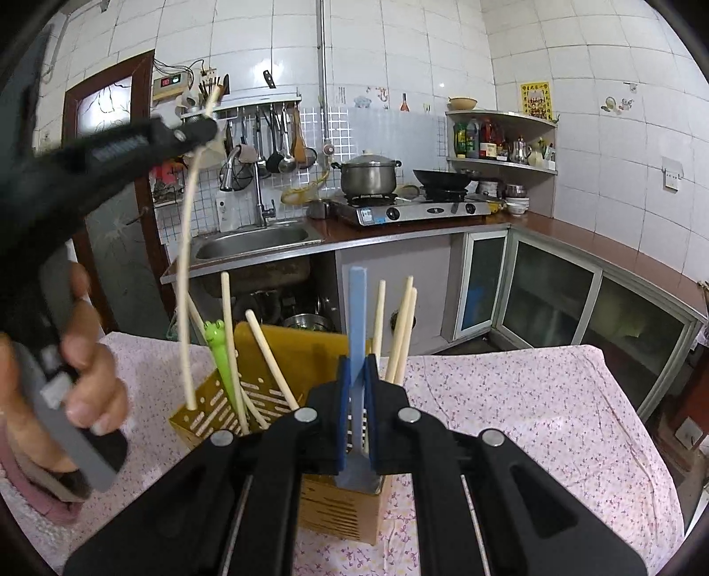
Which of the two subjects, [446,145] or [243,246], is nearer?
[243,246]

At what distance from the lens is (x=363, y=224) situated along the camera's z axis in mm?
1002

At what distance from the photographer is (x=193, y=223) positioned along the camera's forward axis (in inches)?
48.06

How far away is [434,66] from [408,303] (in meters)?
1.93

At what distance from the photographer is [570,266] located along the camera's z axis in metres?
0.93

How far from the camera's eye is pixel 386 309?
120.9 centimetres

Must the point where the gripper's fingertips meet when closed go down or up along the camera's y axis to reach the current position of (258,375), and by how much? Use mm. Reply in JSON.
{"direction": "down", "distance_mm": 33}

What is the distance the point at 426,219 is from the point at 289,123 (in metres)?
0.82

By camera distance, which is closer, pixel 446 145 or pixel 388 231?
pixel 388 231

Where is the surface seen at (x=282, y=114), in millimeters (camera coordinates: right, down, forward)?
(-355, -856, 1094)

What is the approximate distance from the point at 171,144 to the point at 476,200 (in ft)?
4.72

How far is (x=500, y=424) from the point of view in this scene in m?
0.26

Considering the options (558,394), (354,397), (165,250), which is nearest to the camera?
(354,397)

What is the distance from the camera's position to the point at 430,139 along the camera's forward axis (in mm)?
1508

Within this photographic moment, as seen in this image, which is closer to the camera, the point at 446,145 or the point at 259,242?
the point at 259,242

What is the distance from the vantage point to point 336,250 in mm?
957

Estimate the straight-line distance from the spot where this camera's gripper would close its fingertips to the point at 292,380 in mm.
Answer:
85

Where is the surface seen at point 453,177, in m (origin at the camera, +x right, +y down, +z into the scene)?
(0.483, -0.560, 1.200)

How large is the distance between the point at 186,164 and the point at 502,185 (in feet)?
6.31

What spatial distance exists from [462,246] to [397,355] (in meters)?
1.12

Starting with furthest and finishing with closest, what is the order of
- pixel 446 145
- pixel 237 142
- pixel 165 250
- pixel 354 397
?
pixel 446 145
pixel 165 250
pixel 237 142
pixel 354 397

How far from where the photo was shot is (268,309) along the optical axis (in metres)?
1.25

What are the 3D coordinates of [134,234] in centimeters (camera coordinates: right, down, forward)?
(-122.2, -31.0, 111.3)

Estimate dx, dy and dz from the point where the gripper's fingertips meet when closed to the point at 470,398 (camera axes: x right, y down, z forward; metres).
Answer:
(0.147, 0.102, 0.180)

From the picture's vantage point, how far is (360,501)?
11.5cm

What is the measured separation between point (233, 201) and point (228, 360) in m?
1.24

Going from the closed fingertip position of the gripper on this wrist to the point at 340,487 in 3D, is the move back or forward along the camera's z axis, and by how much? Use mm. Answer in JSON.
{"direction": "back", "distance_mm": 22}
